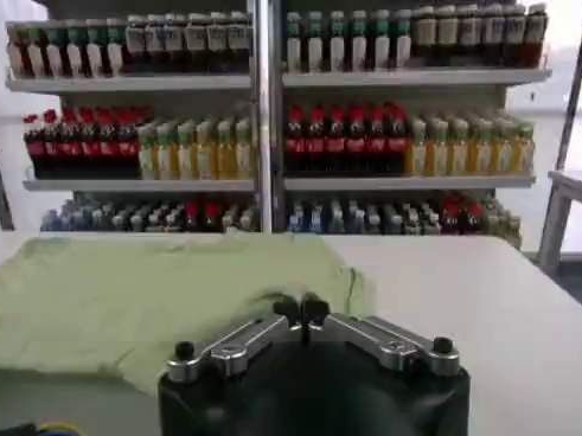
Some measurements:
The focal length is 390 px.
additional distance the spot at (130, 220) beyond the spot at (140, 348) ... 1.12 m.
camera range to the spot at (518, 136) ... 1.37 m.
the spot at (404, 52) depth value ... 1.32 m.
